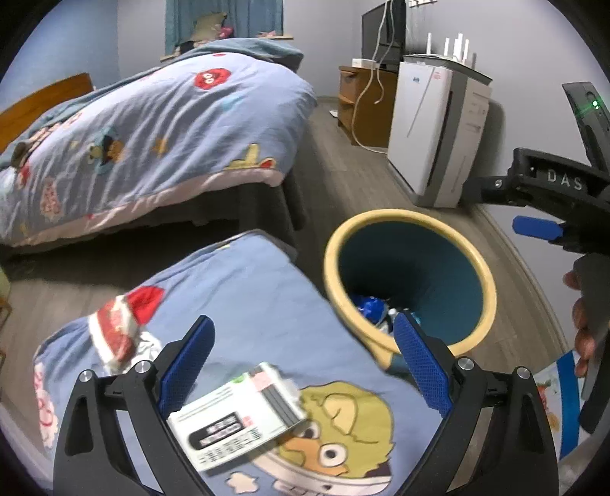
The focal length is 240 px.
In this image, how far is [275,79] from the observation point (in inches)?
13.22

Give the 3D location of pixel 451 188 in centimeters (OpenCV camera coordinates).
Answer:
(60.0, -26.0, 80.1)

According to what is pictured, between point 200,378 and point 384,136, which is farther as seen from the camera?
point 384,136

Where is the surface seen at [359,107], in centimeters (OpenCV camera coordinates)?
(30.7, -82.0, 112.8)

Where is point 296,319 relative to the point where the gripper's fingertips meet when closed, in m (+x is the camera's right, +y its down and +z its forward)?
(-0.010, 0.045, 0.141)

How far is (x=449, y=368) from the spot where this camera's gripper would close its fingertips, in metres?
0.084

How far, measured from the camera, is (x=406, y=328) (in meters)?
0.096

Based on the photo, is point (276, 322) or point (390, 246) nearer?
point (276, 322)

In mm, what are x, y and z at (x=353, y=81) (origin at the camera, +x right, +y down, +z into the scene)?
(280, -997, 1087)

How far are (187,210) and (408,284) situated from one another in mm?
519

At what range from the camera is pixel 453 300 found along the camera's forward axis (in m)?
0.355

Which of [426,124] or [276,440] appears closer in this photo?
[276,440]

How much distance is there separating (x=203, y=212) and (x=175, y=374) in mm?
491

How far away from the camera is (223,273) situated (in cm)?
31.5

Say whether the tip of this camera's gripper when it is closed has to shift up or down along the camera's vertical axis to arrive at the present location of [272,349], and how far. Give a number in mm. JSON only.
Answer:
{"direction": "down", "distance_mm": 73}

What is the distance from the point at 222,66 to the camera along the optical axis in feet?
1.194

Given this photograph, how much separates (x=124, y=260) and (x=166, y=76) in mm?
596

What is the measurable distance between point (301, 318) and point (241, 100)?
0.342 m

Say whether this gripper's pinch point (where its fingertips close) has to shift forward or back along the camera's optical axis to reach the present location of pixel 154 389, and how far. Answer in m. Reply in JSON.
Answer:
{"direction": "back", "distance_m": 0.073}

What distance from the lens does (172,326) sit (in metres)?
0.256

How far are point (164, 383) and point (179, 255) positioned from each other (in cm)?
68.7

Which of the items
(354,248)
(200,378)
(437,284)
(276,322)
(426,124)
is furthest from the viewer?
(426,124)

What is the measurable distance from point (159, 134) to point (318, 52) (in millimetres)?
2716

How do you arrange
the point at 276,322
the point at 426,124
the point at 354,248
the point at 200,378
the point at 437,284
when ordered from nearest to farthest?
the point at 200,378
the point at 276,322
the point at 354,248
the point at 437,284
the point at 426,124

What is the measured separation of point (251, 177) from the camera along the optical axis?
325 mm

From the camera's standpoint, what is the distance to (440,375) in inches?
2.51

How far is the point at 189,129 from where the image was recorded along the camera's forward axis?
0.353 meters
